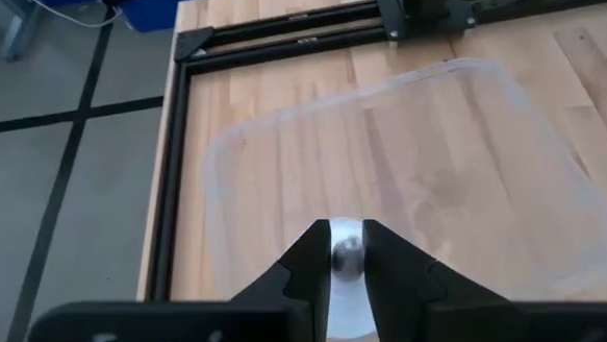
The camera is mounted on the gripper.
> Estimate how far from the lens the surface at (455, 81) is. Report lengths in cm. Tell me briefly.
Its depth is about 44.4 centimetres.
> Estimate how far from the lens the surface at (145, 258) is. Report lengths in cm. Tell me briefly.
Its depth is about 39.1 centimetres.
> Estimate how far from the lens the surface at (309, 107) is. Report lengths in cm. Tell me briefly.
Its depth is about 46.2 centimetres.
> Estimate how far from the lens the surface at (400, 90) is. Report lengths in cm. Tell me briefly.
Its depth is about 45.2 centimetres.
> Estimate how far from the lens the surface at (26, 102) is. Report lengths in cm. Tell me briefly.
Its depth is about 183.6 centimetres.
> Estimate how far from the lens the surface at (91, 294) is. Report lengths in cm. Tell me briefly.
Its depth is about 126.3 centimetres.
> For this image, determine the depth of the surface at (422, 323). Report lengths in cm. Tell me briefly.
5.9 centimetres.
